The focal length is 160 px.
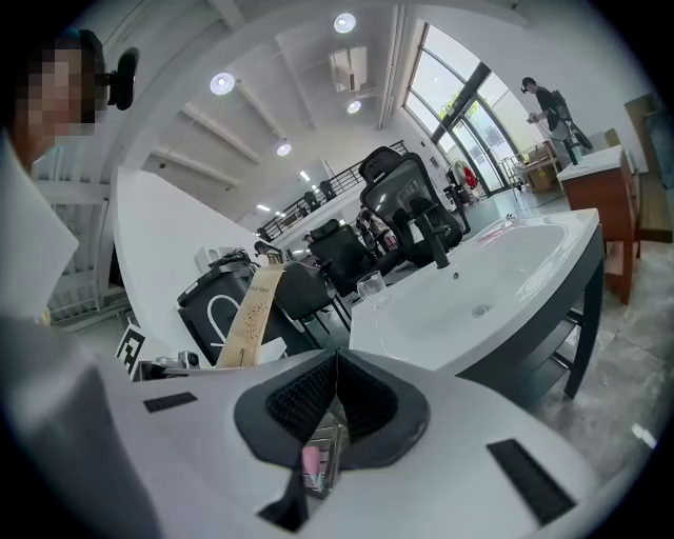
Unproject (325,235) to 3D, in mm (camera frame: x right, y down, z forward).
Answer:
(-135, -373, 1655)

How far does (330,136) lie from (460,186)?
4823 millimetres

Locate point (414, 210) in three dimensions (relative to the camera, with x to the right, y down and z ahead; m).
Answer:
(0.495, -0.396, 0.946)

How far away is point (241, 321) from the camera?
159mm

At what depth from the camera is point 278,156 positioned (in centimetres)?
482.6

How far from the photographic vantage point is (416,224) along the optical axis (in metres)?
0.462

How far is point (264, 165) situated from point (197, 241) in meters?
4.390

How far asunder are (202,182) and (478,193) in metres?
8.988

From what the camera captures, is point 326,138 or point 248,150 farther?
point 326,138

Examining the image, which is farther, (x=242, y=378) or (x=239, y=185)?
(x=239, y=185)

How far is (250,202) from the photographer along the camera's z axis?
512.8 centimetres

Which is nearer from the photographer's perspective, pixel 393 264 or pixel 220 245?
pixel 393 264

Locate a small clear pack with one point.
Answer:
(315,459)

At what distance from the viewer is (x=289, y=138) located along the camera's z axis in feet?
15.211

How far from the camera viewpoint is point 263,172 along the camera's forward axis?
4.907m

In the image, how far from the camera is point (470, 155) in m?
3.243

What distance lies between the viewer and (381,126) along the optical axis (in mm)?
4670

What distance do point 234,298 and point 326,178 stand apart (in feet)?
18.812
